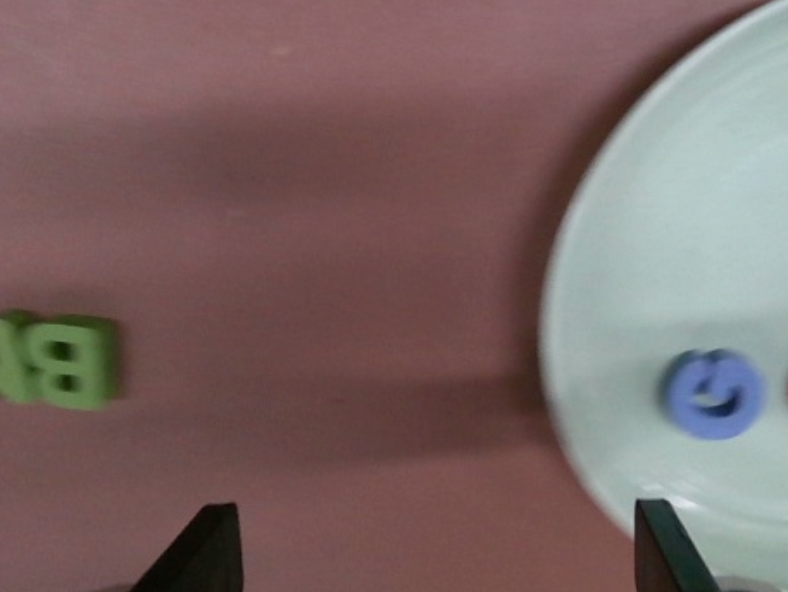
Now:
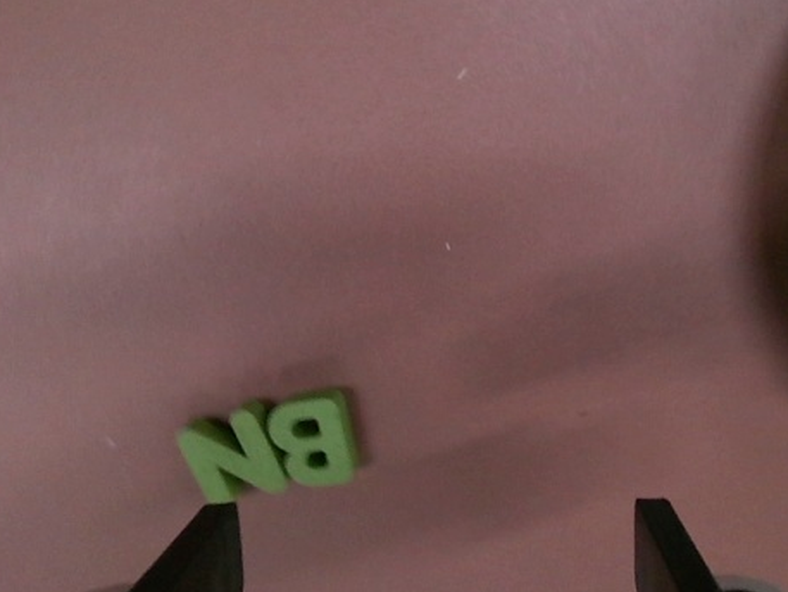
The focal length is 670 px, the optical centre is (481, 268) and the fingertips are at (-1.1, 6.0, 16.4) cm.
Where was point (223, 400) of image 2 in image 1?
out of view
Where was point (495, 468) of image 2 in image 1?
[248, 429]
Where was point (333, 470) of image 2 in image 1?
[85, 396]
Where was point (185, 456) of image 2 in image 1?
out of view
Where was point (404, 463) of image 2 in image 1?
[159, 404]
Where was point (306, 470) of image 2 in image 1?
[57, 390]
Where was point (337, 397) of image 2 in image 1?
[101, 329]
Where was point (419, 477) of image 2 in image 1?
[172, 421]
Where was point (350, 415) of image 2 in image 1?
[114, 348]
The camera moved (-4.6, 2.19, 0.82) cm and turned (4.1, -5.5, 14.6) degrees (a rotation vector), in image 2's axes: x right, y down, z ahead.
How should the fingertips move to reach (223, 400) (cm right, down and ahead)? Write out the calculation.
Match in image 1: out of view, so can't triangulate
Depth ≈ 22.6 cm
Right of the camera = (x - centre x) * depth / focal length = (223 - 481) * 22.6 / 670 = -8.7 cm
Down from the camera = (y - centre y) * depth / focal length = (400 - 268) * 22.6 / 670 = 4.5 cm
From the fingertips = (right, down, depth) - fingertips = (-8.7, 4.5, 22.6) - (-1.1, 6.0, 16.4) = (-7.6, -1.5, 6.2) cm
Would the fingertips close on that exact spot? no
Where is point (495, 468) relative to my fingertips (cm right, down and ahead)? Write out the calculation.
Match in image 1: (248, 429)
Lens distortion: small
Without the rotation = (248, 429) rotated by (-4.1, 5.5, -14.6) degrees = (366, 521)
Disparity in x = 366 - 495 = -129 px
Pixels from centre = 366 - 481 = -115 px
Depth = (focal length * move right - pixels from centre * move ahead) / disparity = (670 * (-4.6) - (-115) * 0.82) / (-129) = (-3082 - (-94.3)) / (-129) = -2987.7 / (-129) = 23.2 cm
Right of the camera = (x - centre x) * depth / focal length = (495 - 481) * 23.2 / 670 = 0.5 cm
Down from the camera = (y - centre y) * depth / focal length = (468 - 268) * 23.2 / 670 = 6.9 cm
From the fingertips = (right, down, depth) - fingertips = (0.5, 6.9, 23.2) - (-1.1, 6.0, 16.4) = (1.6, 0.9, 6.8) cm
Would the fingertips close on that exact spot? no
